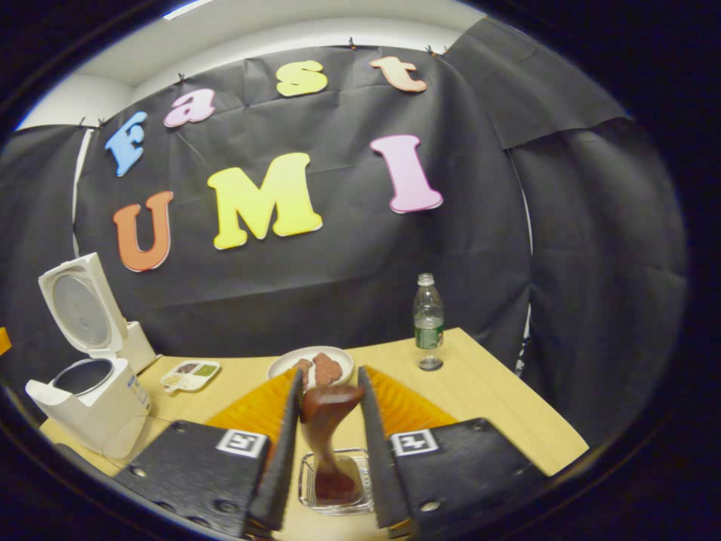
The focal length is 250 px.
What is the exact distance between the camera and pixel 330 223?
679 millimetres

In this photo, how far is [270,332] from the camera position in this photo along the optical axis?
695 millimetres

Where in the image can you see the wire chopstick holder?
(307,492)

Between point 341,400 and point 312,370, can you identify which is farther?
point 312,370

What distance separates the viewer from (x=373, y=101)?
640 mm

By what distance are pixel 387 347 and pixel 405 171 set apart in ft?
1.885

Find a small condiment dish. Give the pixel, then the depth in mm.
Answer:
(189, 373), 463 mm

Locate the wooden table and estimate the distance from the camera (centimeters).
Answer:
[491,397], 32.2 centimeters

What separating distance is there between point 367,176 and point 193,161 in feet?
2.013

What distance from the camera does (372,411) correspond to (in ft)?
0.301

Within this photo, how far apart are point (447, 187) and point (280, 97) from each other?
69.1cm

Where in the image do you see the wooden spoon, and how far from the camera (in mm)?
[326,421], 102 mm

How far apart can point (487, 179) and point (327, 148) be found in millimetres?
540

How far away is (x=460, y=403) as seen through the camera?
1.095 ft

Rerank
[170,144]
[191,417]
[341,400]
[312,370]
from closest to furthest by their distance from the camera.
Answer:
[341,400] < [191,417] < [312,370] < [170,144]

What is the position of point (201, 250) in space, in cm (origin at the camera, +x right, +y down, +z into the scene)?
(-50.2, -7.6, 64.1)

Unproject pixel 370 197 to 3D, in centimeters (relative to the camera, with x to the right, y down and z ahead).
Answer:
(3.4, -24.3, 67.6)

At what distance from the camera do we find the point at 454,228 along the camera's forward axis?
702 millimetres

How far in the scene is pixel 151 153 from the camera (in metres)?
0.537

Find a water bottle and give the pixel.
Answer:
(428, 323)

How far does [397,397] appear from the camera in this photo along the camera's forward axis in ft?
0.346

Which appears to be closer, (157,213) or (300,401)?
(300,401)

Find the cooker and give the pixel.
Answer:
(92, 406)
